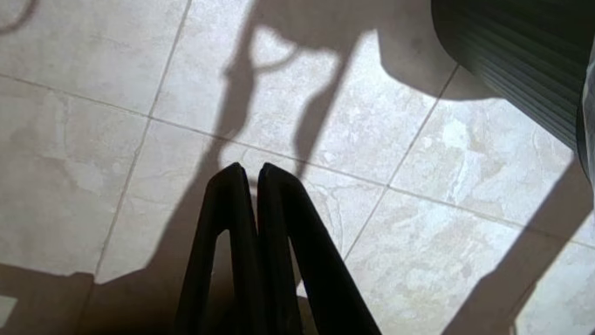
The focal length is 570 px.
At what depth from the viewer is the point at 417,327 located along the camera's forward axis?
86.1 centimetres

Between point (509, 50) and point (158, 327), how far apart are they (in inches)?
20.58

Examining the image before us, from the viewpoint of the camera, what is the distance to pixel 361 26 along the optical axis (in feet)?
2.045

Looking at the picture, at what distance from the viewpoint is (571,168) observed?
31.16 inches

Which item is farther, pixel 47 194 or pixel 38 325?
pixel 38 325

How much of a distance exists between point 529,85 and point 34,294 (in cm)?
57.7

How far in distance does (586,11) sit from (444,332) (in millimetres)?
581

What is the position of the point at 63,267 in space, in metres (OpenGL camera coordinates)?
(-0.287, -0.121, -0.648)

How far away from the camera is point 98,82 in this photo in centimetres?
56.5

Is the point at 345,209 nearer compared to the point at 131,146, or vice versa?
the point at 131,146

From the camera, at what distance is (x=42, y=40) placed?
0.530 m

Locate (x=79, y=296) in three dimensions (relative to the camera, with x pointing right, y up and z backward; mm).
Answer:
(-277, -162, -674)

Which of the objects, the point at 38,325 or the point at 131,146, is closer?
the point at 131,146

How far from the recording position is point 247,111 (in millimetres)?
627

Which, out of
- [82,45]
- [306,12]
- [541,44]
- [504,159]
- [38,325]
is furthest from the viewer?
[504,159]

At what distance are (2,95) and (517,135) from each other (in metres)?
0.598

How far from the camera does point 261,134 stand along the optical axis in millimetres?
646

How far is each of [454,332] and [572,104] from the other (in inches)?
21.15

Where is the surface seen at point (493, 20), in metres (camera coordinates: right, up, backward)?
(0.160, 0.123, -0.523)

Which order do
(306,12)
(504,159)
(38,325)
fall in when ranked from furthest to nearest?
(504,159) > (38,325) > (306,12)

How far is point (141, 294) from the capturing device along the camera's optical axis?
0.699 metres

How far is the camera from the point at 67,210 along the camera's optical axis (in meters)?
0.617

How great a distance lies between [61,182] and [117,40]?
17.2cm
